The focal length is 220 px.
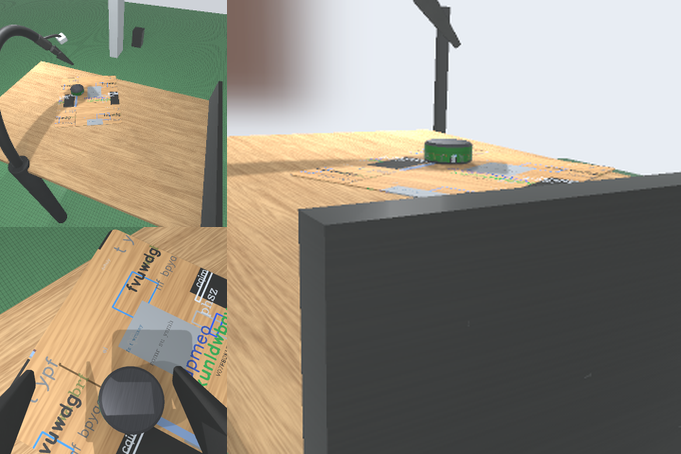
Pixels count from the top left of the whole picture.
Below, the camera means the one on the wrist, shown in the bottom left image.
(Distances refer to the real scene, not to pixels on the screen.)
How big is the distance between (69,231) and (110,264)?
4.290 ft

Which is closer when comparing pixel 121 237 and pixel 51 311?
pixel 51 311

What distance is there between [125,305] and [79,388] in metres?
0.149

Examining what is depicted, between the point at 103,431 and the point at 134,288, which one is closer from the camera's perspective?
the point at 103,431

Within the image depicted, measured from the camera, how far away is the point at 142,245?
0.396 meters

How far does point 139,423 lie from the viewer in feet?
0.907

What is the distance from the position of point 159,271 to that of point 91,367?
0.654ft

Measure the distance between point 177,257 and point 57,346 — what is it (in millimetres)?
257

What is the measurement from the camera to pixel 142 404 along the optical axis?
0.930 feet

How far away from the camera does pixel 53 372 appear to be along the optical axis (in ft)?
1.047

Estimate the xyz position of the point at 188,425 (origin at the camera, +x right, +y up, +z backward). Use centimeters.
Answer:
(10.4, -11.8, -31.5)

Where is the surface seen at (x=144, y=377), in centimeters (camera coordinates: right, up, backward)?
(4.0, -4.8, -29.4)

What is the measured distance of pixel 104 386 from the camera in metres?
0.286

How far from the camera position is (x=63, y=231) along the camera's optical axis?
4.916 feet

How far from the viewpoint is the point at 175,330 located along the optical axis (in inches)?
13.95

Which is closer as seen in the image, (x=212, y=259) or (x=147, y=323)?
(x=147, y=323)

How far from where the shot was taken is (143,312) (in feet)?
1.177
